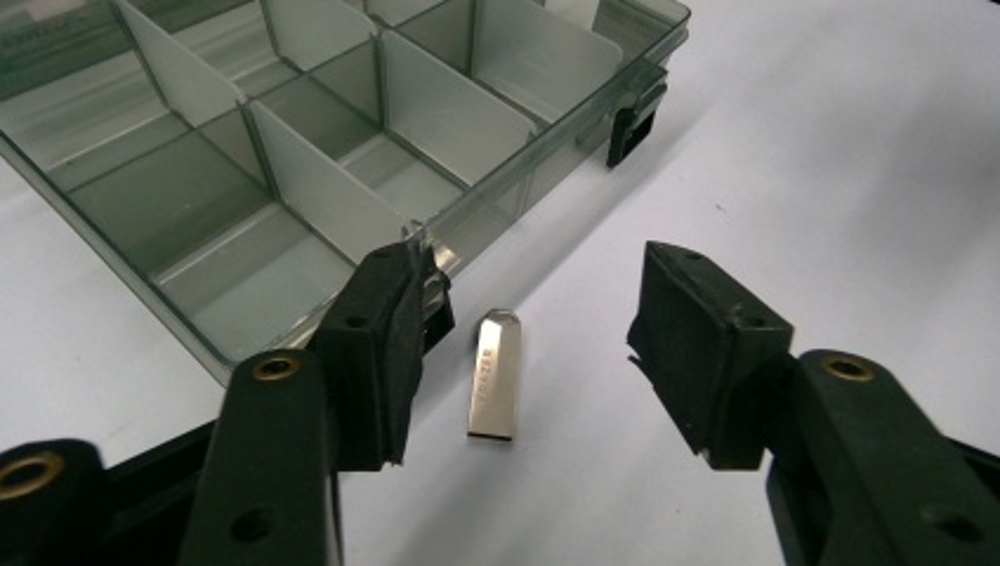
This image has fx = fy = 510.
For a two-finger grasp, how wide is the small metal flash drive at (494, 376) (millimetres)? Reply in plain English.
Measured across, the small metal flash drive at (494, 376) comes to 13 mm.

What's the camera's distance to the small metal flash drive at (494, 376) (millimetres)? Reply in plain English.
From where the picture was taken, the small metal flash drive at (494, 376) is about 144 mm away.

